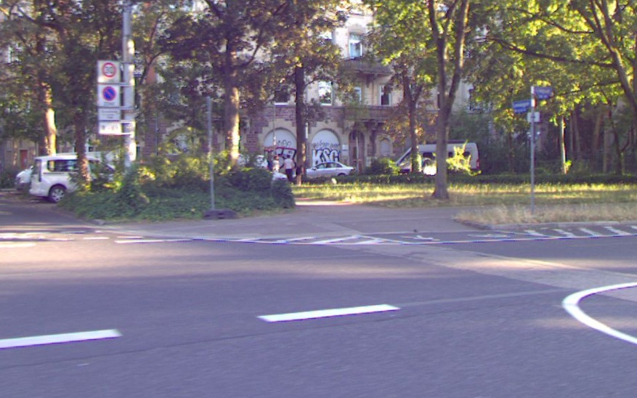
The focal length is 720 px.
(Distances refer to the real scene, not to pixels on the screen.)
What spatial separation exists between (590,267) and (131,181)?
12.1 m

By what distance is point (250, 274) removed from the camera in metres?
9.53

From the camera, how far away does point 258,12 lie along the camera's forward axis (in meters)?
20.7

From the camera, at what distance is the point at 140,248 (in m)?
12.5

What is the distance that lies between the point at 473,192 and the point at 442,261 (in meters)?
16.1

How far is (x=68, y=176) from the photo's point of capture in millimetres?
27150

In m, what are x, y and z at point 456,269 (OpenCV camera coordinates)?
(1.92, 0.94, 10.32)

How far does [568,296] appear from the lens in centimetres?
837

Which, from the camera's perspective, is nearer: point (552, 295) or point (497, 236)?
point (552, 295)

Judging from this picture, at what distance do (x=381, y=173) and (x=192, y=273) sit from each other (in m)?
29.2

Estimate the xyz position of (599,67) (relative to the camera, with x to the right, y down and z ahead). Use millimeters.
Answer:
(12446, -5648, 32710)

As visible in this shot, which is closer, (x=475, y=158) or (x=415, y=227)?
(x=415, y=227)

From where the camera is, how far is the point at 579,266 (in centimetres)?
1081

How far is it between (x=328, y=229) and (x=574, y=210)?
8215mm

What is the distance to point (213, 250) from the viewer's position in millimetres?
12312

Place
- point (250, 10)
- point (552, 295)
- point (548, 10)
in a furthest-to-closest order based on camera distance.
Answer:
point (548, 10), point (250, 10), point (552, 295)

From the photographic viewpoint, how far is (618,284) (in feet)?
30.3

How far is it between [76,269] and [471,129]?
44155 mm

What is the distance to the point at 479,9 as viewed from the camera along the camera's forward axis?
26573mm

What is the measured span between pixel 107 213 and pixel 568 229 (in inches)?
450

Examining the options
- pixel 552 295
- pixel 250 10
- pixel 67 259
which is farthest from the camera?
pixel 250 10

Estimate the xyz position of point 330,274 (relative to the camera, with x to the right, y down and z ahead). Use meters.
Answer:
(0.13, 0.96, 9.59)

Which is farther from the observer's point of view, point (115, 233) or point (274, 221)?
point (274, 221)
